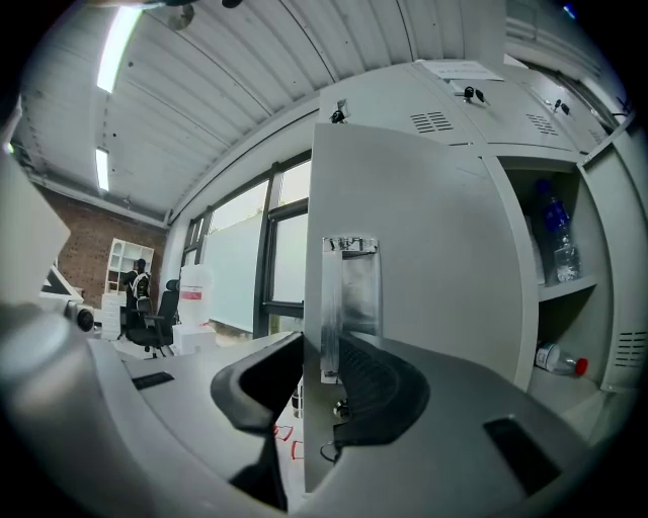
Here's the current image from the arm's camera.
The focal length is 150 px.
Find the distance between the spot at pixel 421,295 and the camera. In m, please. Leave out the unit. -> 0.10
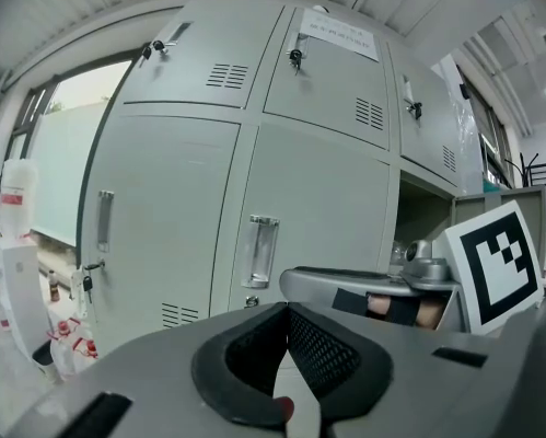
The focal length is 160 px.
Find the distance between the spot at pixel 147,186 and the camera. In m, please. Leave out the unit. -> 0.24
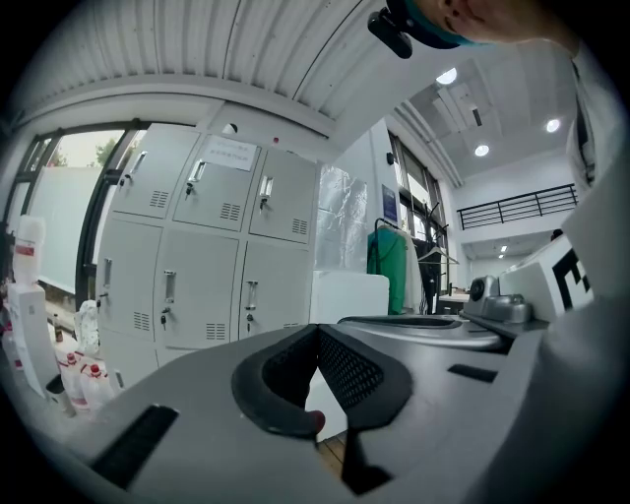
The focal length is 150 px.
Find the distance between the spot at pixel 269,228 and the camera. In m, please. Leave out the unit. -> 0.58
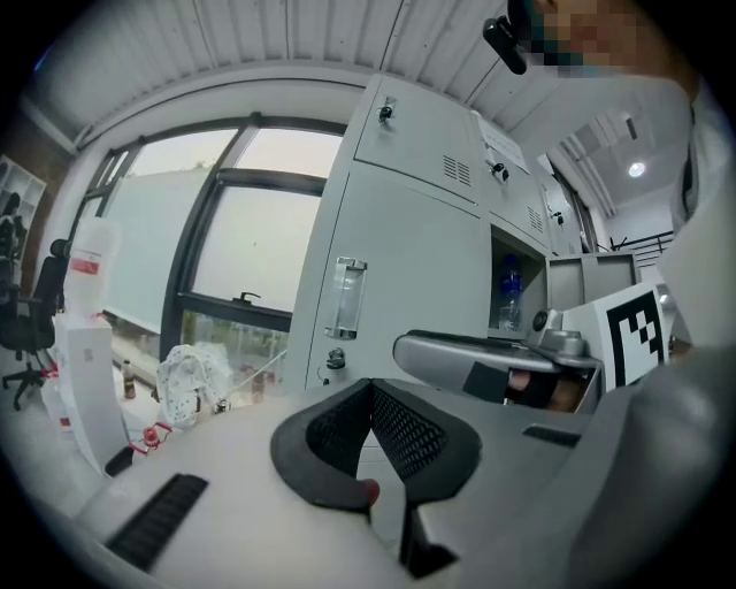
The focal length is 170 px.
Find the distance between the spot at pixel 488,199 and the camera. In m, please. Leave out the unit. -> 0.31
